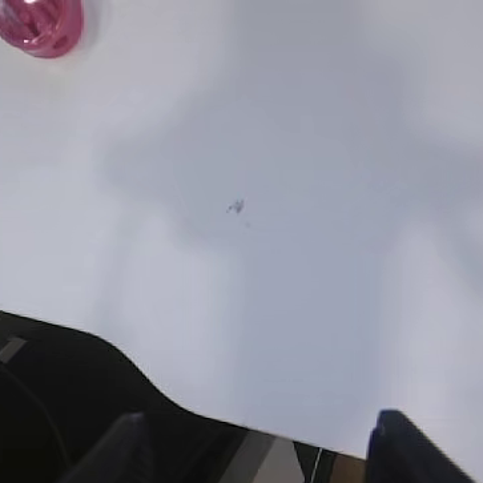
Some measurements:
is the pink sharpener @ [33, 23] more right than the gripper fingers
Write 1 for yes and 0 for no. 0
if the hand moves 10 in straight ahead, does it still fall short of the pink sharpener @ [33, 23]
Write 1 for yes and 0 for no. 0
